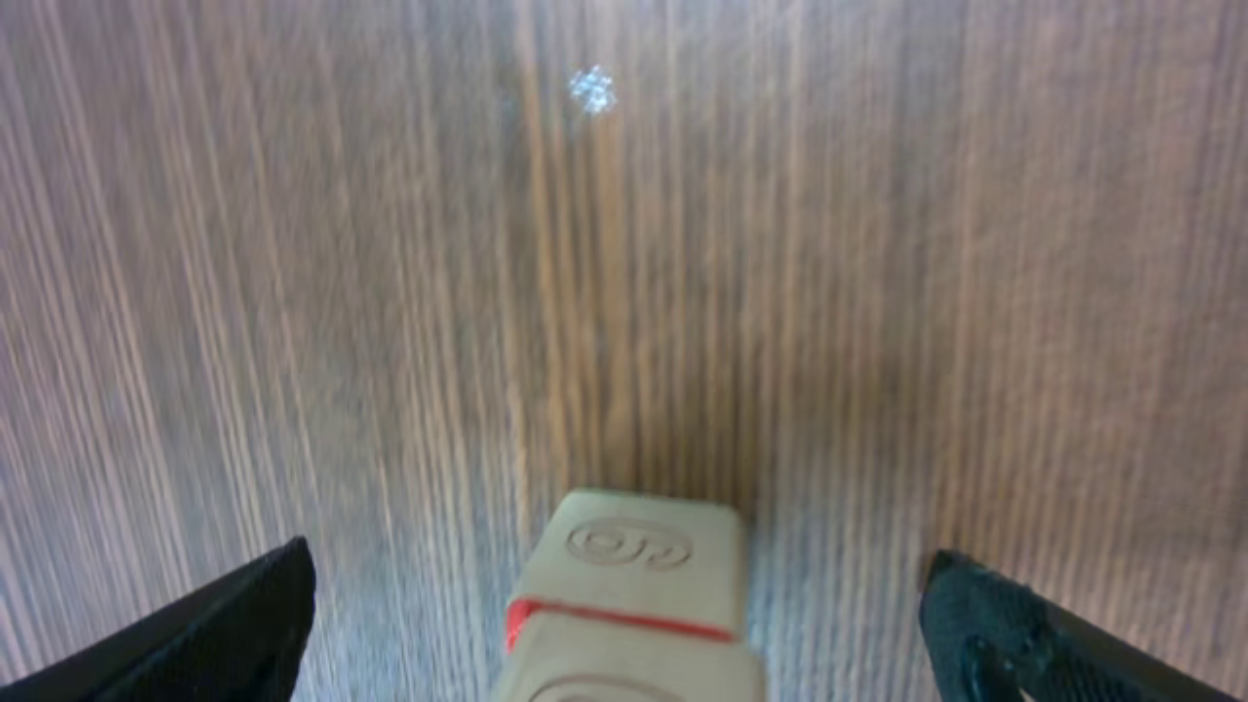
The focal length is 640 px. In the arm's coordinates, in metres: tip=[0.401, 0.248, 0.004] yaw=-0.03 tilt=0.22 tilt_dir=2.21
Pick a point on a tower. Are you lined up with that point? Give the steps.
Tower: at (624, 556)
Where the gripper would land: (616, 581)
Gap right in the image: about 0.001 m
Gap up in the image: about 0.007 m
Image right, in the arm's axes = (cos(yaw), sin(yaw)) = (cos(-0.03), sin(-0.03)) = (1.000, -0.030)
Image up, in the arm's axes = (-sin(yaw), cos(yaw)) = (0.030, 1.000)
Move = gap right * image right + gap up * image up = 0.001 * (1.000, -0.030) + 0.007 * (0.030, 1.000) = (0.001, 0.007) m
New position = tip + move = (0.401, 0.248) + (0.001, 0.007) = (0.402, 0.255) m
Length of the move = sqrt(0.001^2 + 0.007^2) = 0.007 m
Lined up (within 0.02 m)? 0.007 < 0.02, so yes
